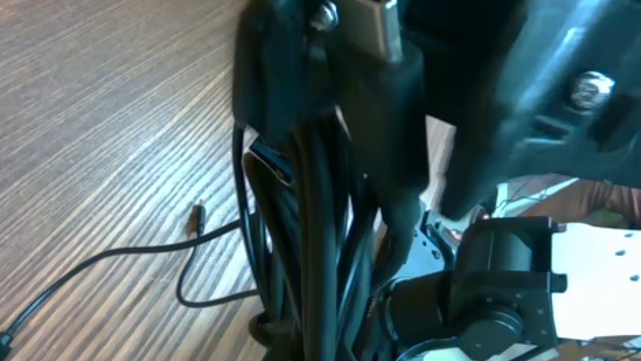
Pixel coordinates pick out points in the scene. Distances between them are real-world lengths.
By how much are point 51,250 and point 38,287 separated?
0.022 metres

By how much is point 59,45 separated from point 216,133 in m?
0.126

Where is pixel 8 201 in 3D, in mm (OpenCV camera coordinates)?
(-181, 12, 252)

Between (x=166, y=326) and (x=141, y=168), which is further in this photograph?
(x=141, y=168)

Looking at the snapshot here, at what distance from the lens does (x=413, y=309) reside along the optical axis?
1.135ft

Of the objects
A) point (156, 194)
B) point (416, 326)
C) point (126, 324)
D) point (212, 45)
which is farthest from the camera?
point (212, 45)

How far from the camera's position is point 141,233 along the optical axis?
0.295m

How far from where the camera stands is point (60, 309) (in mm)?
247

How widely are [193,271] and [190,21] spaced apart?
0.224 m

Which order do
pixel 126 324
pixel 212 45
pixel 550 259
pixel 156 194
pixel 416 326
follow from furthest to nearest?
pixel 212 45 > pixel 416 326 > pixel 156 194 > pixel 550 259 > pixel 126 324

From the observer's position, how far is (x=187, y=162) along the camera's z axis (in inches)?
13.39

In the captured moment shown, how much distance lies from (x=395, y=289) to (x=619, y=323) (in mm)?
157

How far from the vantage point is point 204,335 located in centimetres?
29.6

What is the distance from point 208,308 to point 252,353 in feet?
0.153

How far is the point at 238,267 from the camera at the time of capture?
1.095 feet

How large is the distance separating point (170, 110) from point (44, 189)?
11.3cm

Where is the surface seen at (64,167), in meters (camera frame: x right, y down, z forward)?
(-0.163, -0.008, 0.279)

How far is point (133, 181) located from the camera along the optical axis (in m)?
0.306

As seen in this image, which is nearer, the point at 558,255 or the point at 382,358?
the point at 558,255

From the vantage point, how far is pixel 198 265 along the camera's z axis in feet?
1.025

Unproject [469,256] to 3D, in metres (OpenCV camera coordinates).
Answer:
(0.105, 0.054, 0.312)

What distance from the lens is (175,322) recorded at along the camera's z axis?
287 millimetres

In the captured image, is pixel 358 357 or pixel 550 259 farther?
pixel 358 357
